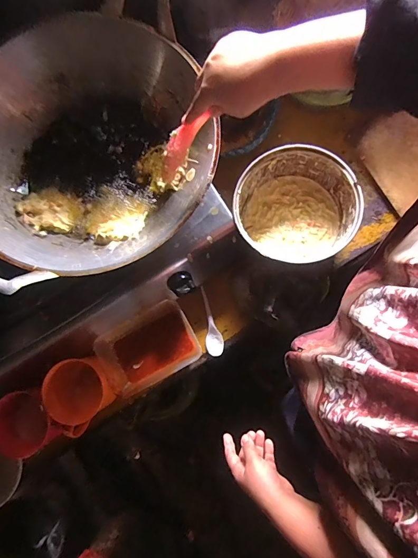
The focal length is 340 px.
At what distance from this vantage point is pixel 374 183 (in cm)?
67.5

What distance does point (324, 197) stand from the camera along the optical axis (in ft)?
2.189

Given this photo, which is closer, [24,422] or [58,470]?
[24,422]

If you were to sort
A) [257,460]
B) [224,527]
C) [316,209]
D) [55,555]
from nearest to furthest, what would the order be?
[257,460]
[316,209]
[55,555]
[224,527]

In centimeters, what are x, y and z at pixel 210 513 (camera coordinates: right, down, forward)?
(0.7, 85.2, 125.4)

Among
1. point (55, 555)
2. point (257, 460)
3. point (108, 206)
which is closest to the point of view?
point (257, 460)

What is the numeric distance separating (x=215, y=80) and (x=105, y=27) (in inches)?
11.28

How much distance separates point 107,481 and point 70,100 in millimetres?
1230

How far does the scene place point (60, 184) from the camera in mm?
567

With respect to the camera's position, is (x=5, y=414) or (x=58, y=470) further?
(x=58, y=470)

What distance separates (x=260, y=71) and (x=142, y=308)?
0.428 meters

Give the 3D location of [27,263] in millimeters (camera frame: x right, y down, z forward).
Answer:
(-251, -21, 475)

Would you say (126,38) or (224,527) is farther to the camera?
(224,527)

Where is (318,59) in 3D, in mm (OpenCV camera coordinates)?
(105, -211, 331)

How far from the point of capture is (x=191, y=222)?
23.49 inches

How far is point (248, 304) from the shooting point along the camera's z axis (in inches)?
24.84

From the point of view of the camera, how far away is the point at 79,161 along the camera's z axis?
623 mm

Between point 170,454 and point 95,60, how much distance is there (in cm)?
125.5

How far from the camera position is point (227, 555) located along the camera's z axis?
121.3 cm

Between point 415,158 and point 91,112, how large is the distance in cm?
61.2

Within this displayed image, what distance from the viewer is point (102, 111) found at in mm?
598

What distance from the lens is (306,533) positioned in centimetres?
42.4

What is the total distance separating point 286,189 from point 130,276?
1.134ft
